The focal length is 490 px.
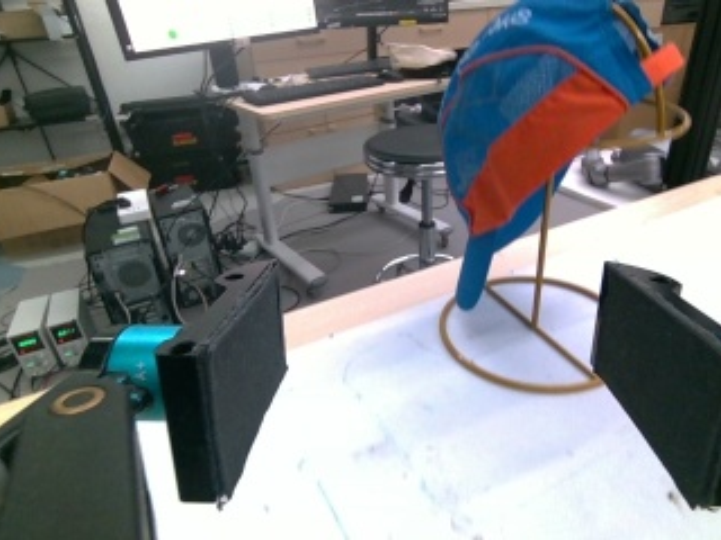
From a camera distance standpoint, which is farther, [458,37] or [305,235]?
[458,37]

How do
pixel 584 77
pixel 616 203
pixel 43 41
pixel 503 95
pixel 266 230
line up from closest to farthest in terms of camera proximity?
1. pixel 584 77
2. pixel 503 95
3. pixel 266 230
4. pixel 616 203
5. pixel 43 41

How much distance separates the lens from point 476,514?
270 mm

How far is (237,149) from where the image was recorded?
2676mm

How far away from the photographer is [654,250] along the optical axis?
50.5 cm

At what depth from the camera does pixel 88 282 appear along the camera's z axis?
6.359ft

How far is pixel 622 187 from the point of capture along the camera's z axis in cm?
221.9

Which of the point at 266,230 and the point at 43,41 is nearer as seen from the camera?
the point at 266,230

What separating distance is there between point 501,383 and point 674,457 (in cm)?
29.1

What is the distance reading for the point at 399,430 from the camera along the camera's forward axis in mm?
328

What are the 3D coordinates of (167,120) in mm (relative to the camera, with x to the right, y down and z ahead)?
(-972, -761, 2541)

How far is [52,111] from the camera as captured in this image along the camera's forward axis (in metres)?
2.404

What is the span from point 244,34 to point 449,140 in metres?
1.447

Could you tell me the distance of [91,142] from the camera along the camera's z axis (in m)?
2.685

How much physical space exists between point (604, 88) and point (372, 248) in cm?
173.5

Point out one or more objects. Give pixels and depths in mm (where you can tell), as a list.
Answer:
- thin wire stand (535, 325)
- white table (411, 451): 313 mm
- black stool (411, 151): 1158 mm

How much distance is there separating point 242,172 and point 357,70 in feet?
3.959

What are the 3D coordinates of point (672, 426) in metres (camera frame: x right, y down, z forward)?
(0.051, 0.026, 0.077)
